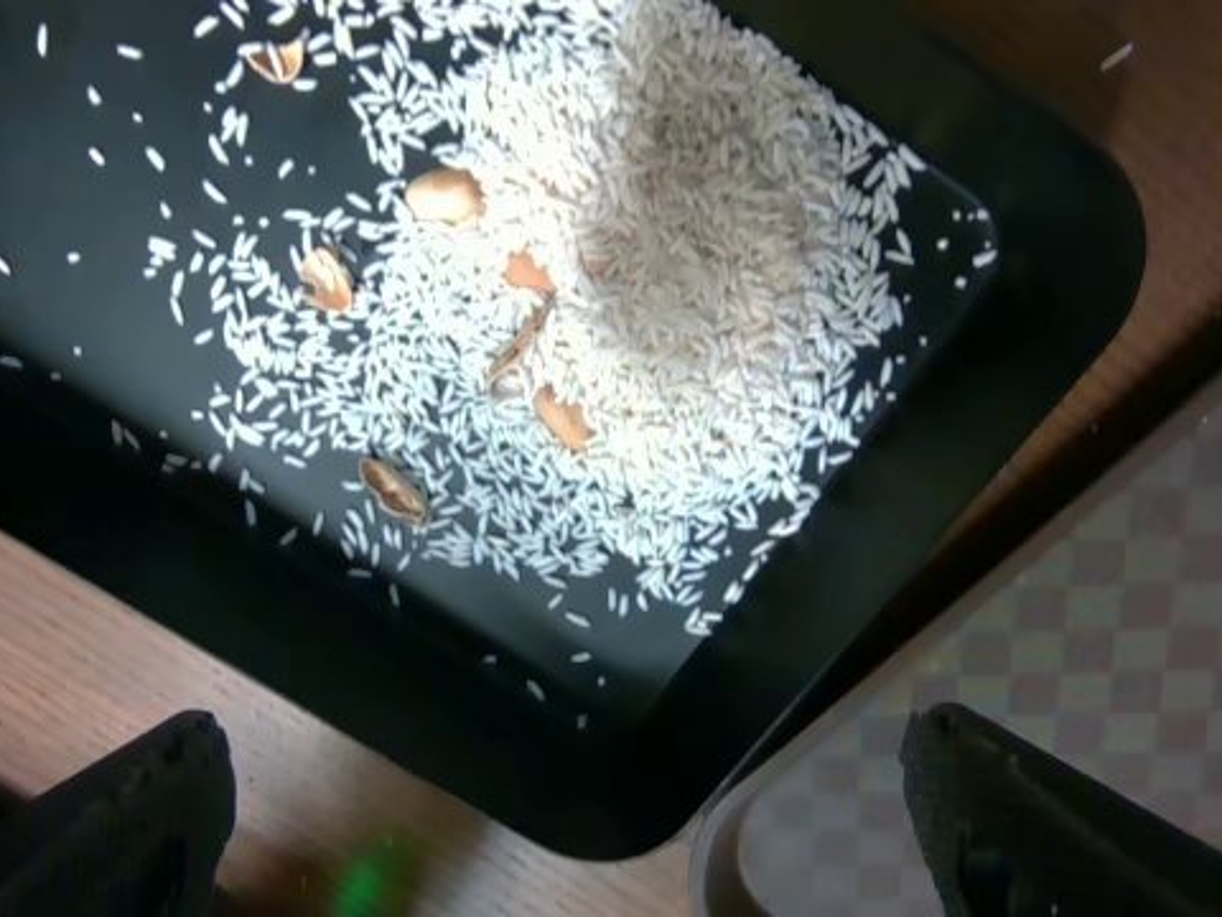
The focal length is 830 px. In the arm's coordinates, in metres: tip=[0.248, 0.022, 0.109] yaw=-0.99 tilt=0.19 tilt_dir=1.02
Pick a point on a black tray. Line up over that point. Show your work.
Black tray: at (1052, 255)
Where the gripper would land: (595, 463)
Gap right in the picture ≈ 0.095 m
Gap up in the picture ≈ 0.052 m
Picture right, in the arm's axes = (cos(yaw), sin(yaw)) = (cos(-0.99), sin(-0.99)) = (0.549, -0.836)
Picture up, in the arm's axes = (-sin(yaw), cos(yaw)) = (0.836, 0.549)
Move = gap right × picture right + gap up × picture up = 0.095 × (0.549, -0.836) + 0.052 × (0.836, 0.549) = (0.096, -0.051) m
Target = tip + move = (0.248, 0.022) + (0.096, -0.051) = (0.344, -0.029) m
Length of the move = √(0.096² + (-0.051)²) = 0.109 m
Lined up to begin with (within 0.02 m)? 0.109 ≥ 0.02, so no
